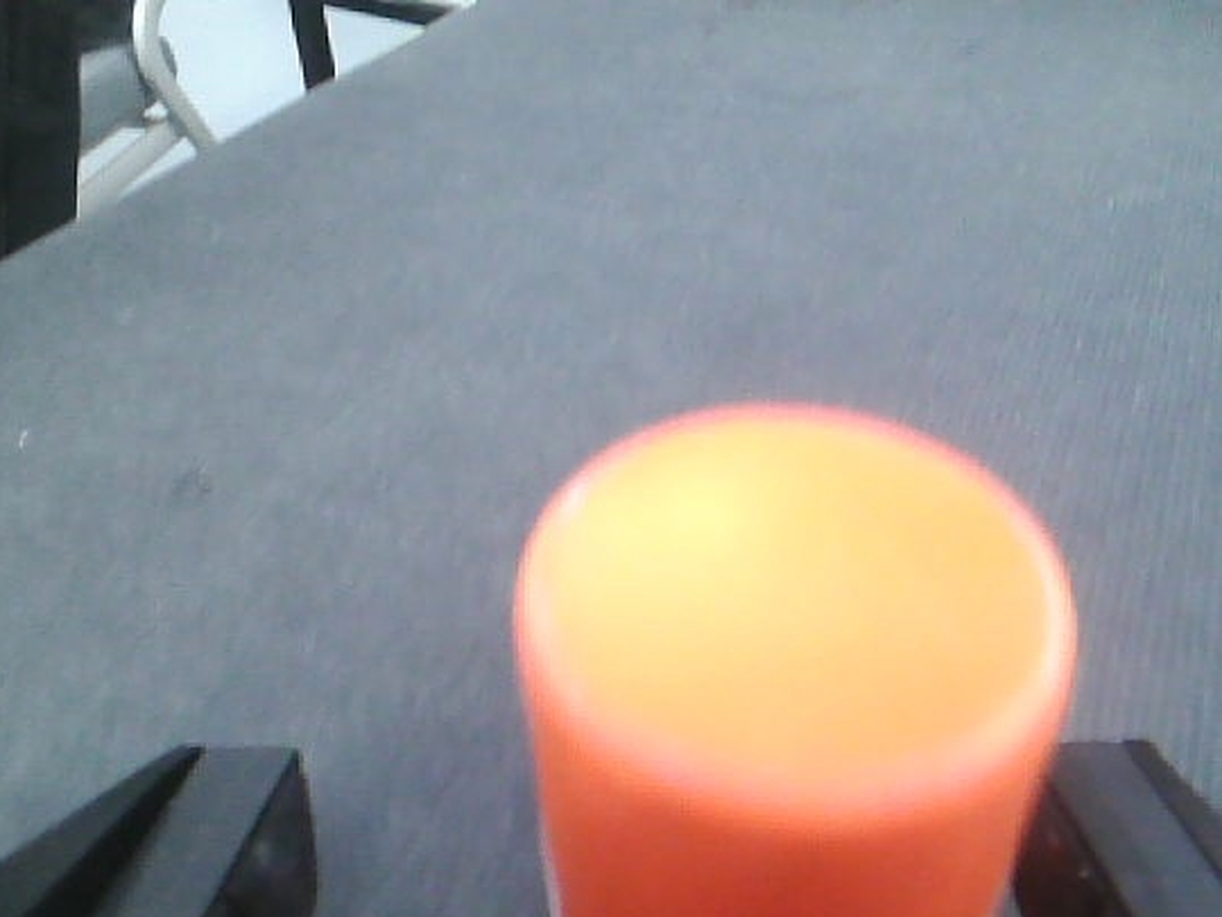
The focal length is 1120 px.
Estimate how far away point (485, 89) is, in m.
0.389
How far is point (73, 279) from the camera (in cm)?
28.5
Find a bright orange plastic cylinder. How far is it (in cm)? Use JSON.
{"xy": [793, 750], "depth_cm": 6.8}
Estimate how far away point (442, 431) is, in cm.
24.1
